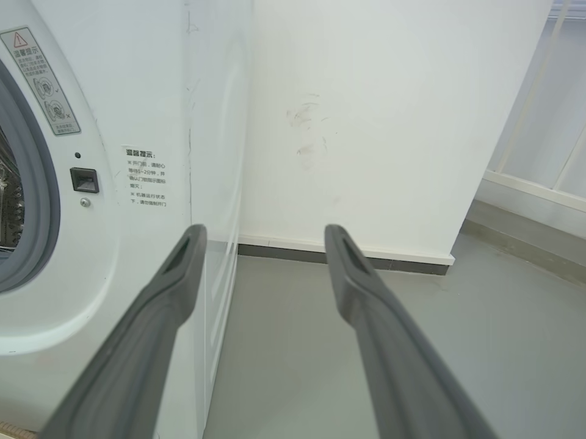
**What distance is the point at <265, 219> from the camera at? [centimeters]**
The camera is 95.1 centimeters from the point at <265, 219>.

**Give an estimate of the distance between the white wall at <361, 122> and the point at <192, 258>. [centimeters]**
It's about 81.2 centimeters.

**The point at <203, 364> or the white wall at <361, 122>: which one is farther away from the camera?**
The white wall at <361, 122> is the more distant one.

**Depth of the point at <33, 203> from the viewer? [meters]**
It's roughly 0.255 meters from the lens.

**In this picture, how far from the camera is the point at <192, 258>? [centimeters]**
It's 9.2 centimeters away.

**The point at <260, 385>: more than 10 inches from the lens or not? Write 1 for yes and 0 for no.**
1

